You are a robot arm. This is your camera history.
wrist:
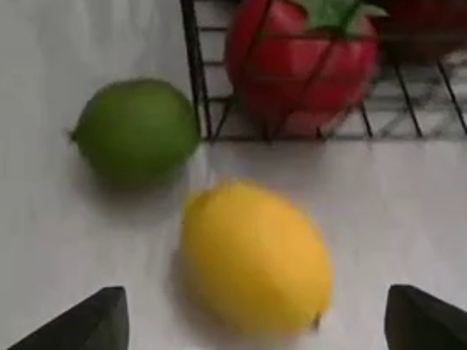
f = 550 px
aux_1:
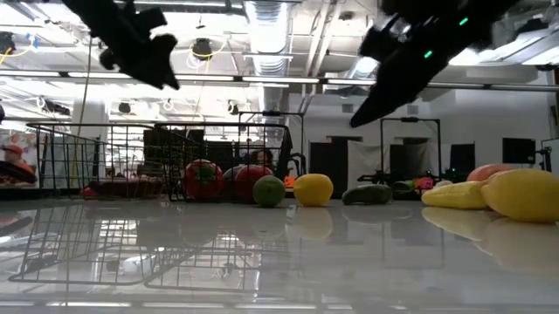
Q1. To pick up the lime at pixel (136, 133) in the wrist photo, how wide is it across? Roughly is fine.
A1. Roughly 5 centimetres

